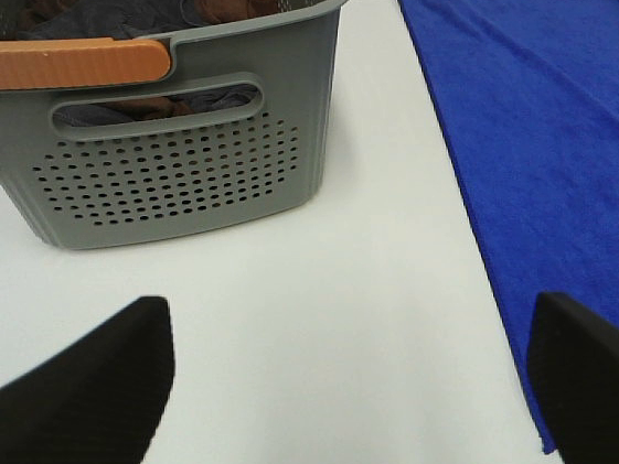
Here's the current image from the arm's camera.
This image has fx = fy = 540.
How much space is there between your fingertips and the orange handle seen at (83, 62)? Answer: ~23.0cm
